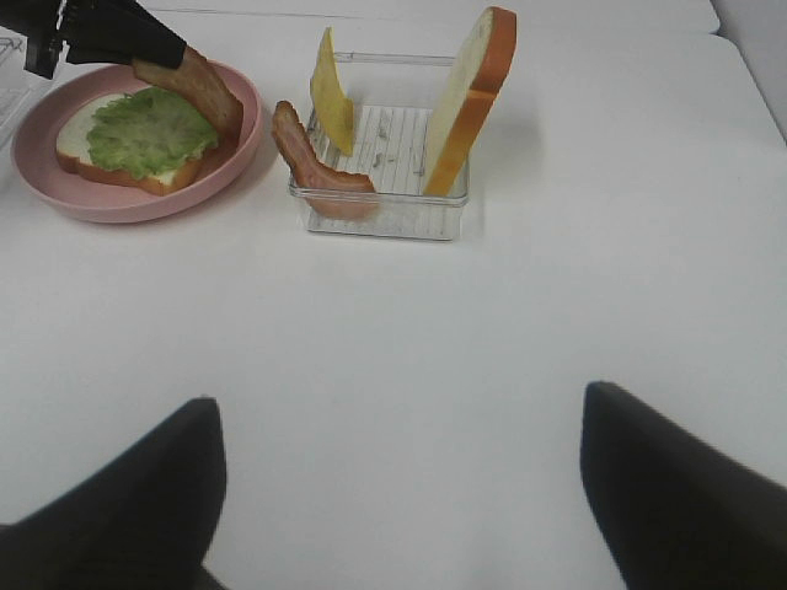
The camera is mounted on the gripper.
In the gripper's frame, the bread located at (482, 64) sits relative to its pointing line, up or down, at 5.5 cm up.
To grasp the bread located at (482, 64), the jaws have to slide right.
The fingertips would draw level with the bread located at (482, 64) after a forward move of 33.7 cm.
I need to move sideways to line up with the bacon strip located at (310, 172), and the move is 5.4 cm to the left.
The range from the camera to the bacon strip located at (310, 172) is 45.6 cm.
